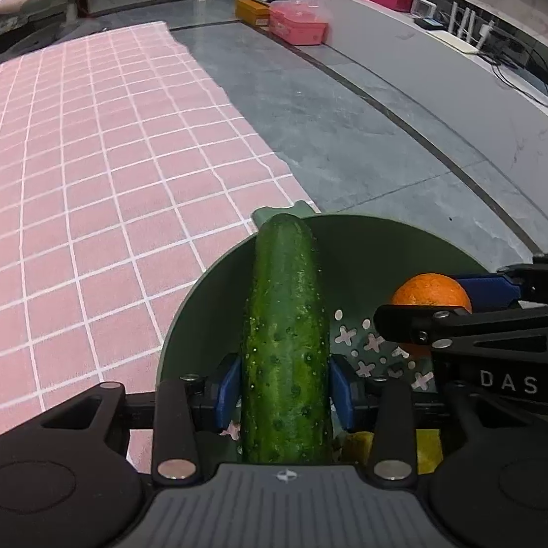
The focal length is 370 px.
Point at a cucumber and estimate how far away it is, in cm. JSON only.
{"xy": [285, 407], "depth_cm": 11.5}
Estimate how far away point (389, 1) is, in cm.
133.9
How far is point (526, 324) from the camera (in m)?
0.106
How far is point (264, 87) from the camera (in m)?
1.256
